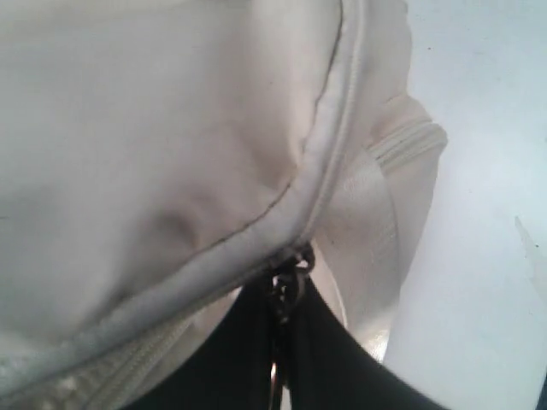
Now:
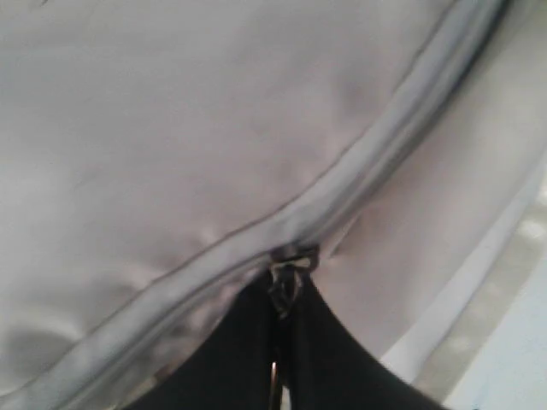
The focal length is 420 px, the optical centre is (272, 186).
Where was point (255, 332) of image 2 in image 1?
on the gripper
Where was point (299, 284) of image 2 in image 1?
on the gripper
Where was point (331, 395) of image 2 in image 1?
on the gripper
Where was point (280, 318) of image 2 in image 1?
on the gripper
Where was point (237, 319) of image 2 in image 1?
on the gripper
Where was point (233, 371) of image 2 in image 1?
on the gripper
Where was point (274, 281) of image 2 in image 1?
on the gripper
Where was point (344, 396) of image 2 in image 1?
on the gripper
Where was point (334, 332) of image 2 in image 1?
on the gripper
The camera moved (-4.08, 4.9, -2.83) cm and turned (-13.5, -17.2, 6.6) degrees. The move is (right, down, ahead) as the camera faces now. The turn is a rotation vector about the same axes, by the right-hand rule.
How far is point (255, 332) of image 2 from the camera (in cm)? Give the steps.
Match in image 1: it moves with the camera, so can't triangulate
Depth by eye ≈ 8.2 cm
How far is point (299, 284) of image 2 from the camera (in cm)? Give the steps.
Match in image 1: it moves with the camera, so can't triangulate
Depth by eye ≈ 10.3 cm
